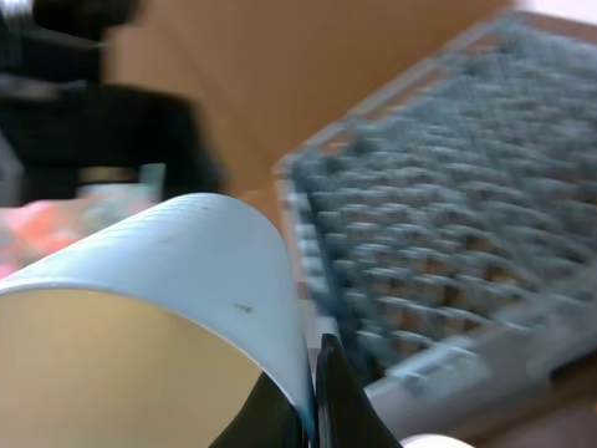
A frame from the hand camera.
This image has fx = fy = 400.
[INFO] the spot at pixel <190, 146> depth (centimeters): 23
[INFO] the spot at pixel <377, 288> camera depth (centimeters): 52
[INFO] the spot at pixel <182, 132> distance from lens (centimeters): 23
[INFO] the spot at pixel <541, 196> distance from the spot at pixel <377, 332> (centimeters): 25
